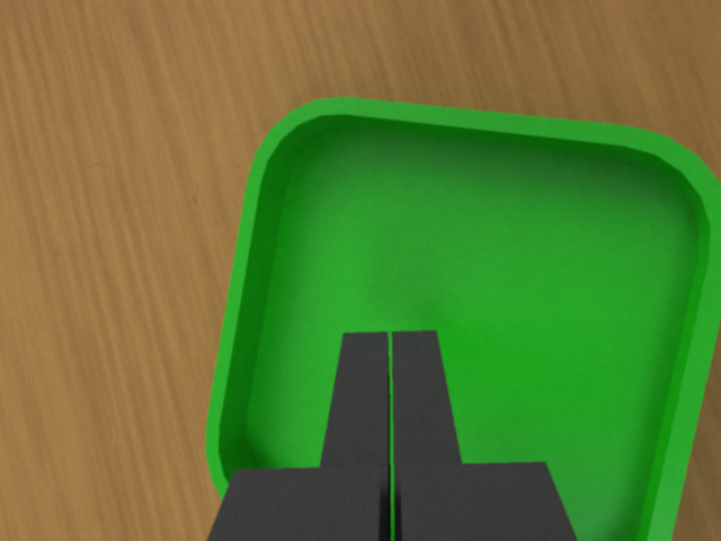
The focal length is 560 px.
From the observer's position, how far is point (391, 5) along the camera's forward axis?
169mm

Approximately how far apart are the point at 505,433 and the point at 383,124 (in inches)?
3.63

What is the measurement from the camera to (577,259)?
145 millimetres

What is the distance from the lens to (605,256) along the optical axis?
0.467 ft

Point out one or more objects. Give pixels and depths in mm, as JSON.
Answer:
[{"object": "tray", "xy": [510, 281], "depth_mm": 152}]

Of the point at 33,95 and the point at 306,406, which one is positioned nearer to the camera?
the point at 306,406

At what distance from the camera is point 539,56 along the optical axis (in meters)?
0.15

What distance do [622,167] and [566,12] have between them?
45mm

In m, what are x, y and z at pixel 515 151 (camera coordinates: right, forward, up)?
(0.042, 0.151, 0.032)

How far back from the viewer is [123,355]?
0.682 feet

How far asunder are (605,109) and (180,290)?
14.6cm

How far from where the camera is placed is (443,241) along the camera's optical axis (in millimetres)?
159

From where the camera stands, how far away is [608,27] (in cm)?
14.5

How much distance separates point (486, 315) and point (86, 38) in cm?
17.9

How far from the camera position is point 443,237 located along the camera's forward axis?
0.16 meters

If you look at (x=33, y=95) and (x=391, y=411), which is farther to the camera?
(x=33, y=95)

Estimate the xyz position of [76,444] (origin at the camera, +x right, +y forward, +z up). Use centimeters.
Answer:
(-10.6, 21.7, -6.5)

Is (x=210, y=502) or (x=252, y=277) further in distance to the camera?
(x=210, y=502)
